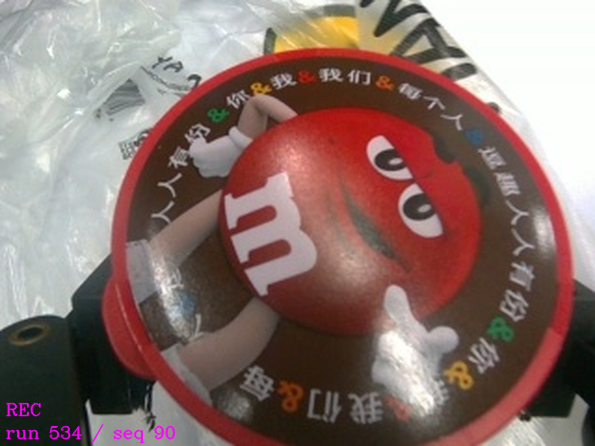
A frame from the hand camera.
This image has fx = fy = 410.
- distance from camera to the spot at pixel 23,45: 171 mm
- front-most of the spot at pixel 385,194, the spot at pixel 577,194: the spot at pixel 385,194
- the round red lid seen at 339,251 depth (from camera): 50 mm
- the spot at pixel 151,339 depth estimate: 46 mm
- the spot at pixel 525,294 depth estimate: 50 mm
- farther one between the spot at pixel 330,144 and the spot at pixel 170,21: the spot at pixel 170,21
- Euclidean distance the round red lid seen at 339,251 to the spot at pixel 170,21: 199 mm
